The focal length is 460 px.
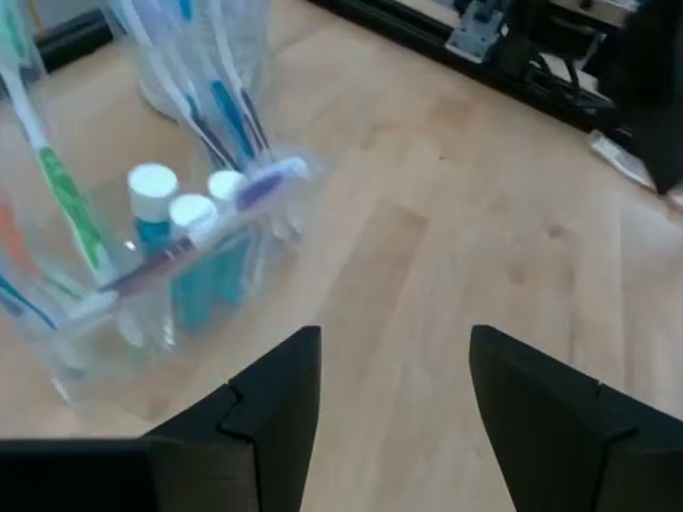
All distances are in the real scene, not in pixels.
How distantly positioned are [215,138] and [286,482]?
21.1 centimetres

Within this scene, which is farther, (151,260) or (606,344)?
(606,344)

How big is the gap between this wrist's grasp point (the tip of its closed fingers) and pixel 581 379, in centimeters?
4.3

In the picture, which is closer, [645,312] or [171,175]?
[171,175]

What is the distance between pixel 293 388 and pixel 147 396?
8.34 inches

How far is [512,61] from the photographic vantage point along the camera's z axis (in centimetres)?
56.8

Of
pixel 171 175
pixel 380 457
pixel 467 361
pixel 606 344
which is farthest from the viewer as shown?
pixel 606 344

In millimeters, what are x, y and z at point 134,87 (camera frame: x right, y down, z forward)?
(-184, -150, 412)

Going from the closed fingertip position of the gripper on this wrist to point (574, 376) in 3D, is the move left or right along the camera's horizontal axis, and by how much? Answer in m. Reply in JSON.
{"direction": "right", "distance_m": 0.027}

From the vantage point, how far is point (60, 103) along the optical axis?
0.378m

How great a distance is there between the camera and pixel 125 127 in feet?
1.246

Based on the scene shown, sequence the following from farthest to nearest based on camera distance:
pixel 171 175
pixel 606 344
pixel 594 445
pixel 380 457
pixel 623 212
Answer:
pixel 623 212, pixel 606 344, pixel 380 457, pixel 171 175, pixel 594 445

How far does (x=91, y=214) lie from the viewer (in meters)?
0.227

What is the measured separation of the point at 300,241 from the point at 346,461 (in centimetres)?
16.1

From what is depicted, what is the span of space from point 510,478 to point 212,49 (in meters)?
0.237

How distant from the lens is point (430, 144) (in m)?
0.473

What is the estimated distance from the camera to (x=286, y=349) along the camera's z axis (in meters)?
0.091

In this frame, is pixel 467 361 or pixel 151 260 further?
pixel 467 361

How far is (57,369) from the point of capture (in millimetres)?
224

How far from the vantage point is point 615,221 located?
1.551 feet

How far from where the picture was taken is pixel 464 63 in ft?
1.893

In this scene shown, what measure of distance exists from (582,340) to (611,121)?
336mm

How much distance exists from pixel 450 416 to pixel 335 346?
8.6 centimetres

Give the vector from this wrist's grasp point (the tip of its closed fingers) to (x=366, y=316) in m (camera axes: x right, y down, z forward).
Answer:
(0.005, 0.022, 0.215)

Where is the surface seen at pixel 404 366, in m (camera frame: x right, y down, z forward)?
(0.043, 0.074, 0.307)

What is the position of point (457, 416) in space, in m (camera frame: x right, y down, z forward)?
(0.075, 0.103, 0.294)

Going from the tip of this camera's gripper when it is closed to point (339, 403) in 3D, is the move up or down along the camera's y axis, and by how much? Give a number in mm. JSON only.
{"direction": "down", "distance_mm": 70}
